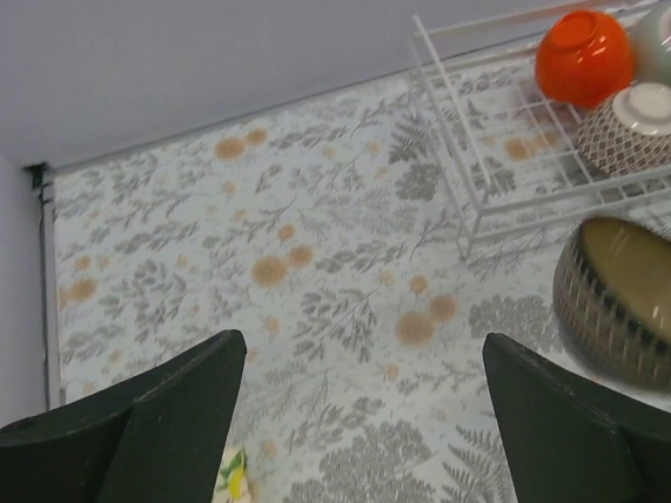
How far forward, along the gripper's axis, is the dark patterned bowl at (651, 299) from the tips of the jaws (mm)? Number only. 85
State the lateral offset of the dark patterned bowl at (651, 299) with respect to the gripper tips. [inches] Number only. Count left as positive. -6.6
